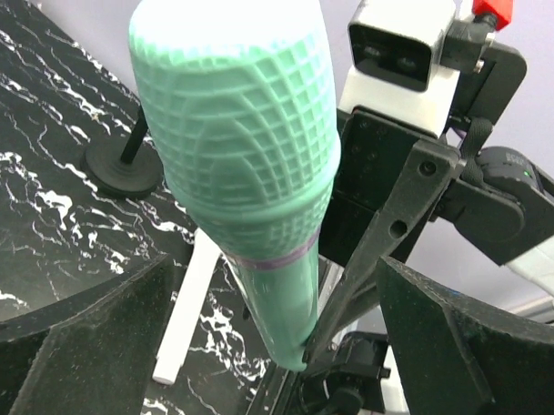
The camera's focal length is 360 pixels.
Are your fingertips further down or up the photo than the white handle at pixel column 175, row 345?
up

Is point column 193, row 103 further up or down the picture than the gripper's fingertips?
up

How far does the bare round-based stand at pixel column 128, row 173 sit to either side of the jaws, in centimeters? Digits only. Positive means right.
-21.3

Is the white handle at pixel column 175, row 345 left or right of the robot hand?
left

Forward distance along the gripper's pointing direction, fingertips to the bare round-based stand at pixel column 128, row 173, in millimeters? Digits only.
295

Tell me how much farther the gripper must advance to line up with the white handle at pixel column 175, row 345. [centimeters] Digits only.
6.9

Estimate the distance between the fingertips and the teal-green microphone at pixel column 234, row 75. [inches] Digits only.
3.9

